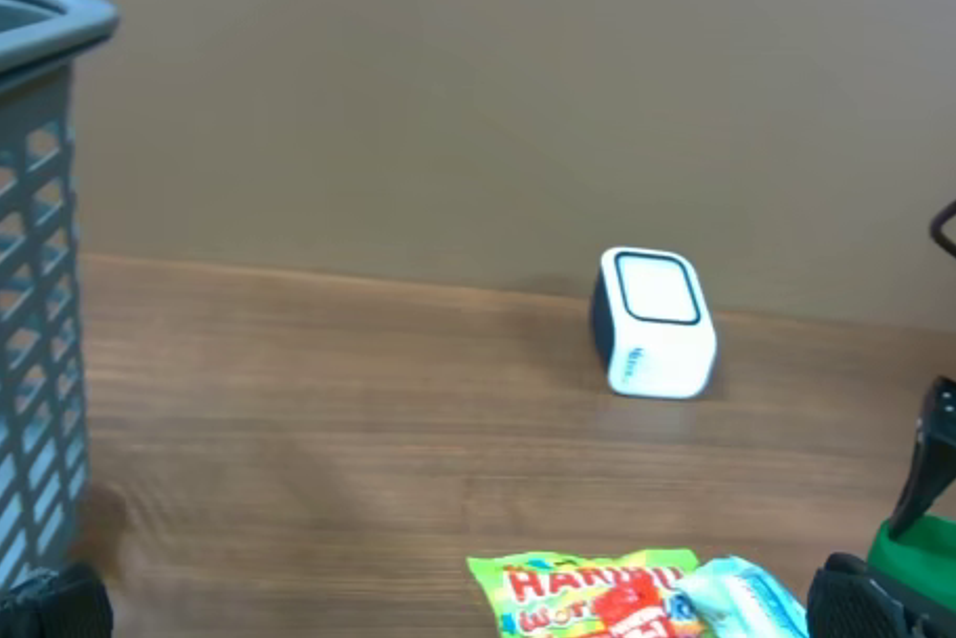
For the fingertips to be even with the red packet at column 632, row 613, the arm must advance 19 cm.
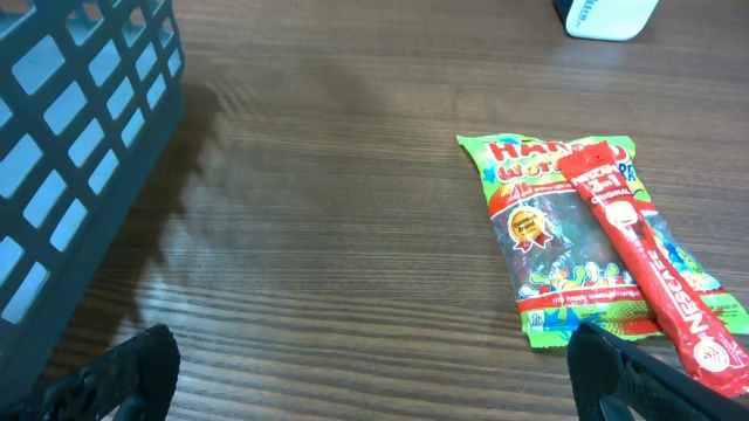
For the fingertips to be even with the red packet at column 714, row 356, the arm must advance 7 cm.
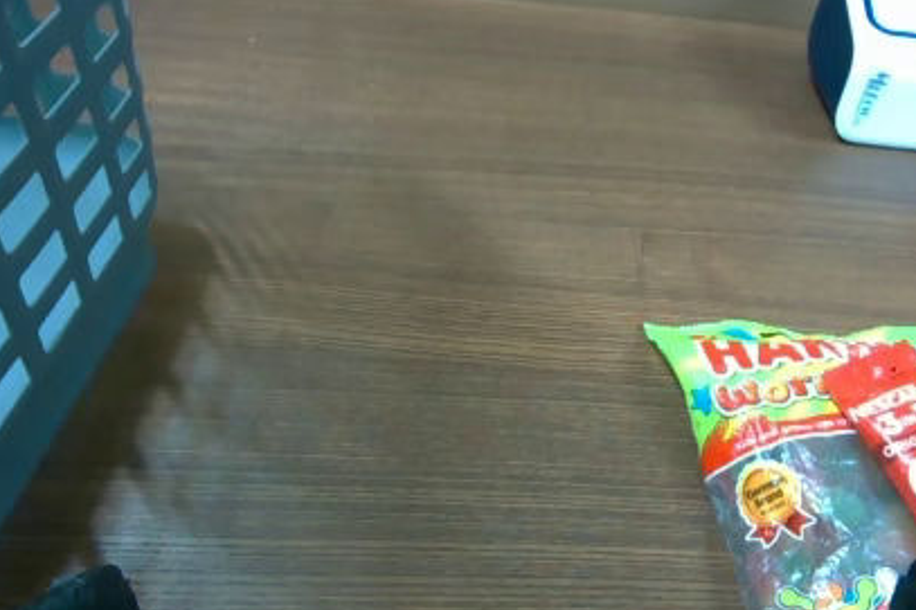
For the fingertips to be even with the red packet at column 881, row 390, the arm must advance 17 cm.
